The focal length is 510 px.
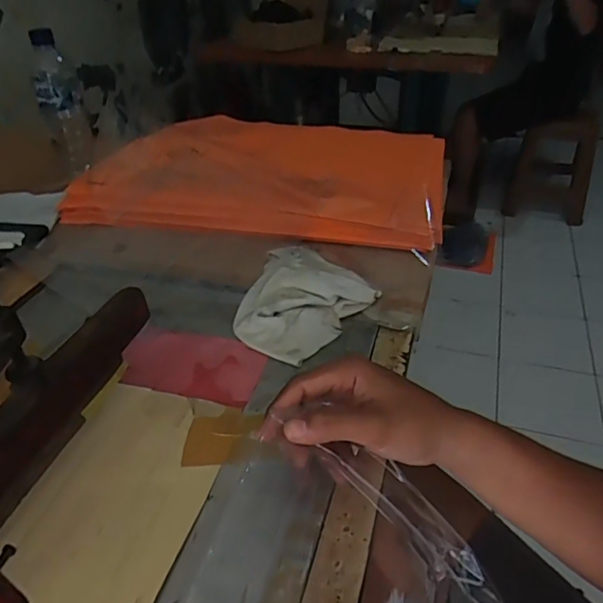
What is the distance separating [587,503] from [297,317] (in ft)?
0.958

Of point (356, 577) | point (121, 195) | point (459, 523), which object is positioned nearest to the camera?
point (356, 577)

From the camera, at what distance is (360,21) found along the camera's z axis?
7.664 ft

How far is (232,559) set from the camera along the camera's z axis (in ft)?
1.084

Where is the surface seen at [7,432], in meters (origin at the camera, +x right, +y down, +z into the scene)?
(-0.188, 0.084, 0.327)

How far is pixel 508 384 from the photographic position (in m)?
2.006

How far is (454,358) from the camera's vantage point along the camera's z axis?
1915mm

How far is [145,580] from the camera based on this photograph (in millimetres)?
325

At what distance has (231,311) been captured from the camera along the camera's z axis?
1.781ft

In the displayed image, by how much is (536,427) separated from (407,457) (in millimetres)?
1965

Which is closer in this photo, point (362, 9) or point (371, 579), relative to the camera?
point (371, 579)

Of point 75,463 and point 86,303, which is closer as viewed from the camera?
point 75,463

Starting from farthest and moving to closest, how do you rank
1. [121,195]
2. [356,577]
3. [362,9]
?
[362,9] → [121,195] → [356,577]

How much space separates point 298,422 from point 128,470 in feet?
0.490

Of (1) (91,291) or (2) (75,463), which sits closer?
(2) (75,463)

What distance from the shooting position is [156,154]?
0.812 metres

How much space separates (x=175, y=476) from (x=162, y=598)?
8.7 centimetres

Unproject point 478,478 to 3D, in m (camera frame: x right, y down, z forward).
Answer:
(0.134, 0.134, 0.385)

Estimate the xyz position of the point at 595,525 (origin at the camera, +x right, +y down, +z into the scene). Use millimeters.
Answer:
(220, 168, 382)

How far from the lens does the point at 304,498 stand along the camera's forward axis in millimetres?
357

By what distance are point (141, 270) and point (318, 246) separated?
225 mm

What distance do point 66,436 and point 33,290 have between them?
297mm

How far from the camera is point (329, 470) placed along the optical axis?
0.364m
